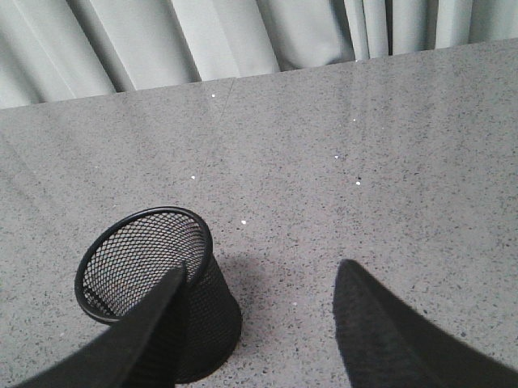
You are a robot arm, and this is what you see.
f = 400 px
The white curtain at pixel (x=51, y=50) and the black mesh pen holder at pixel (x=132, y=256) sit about 48.1 cm from each other.
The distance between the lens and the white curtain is 62.5 cm.
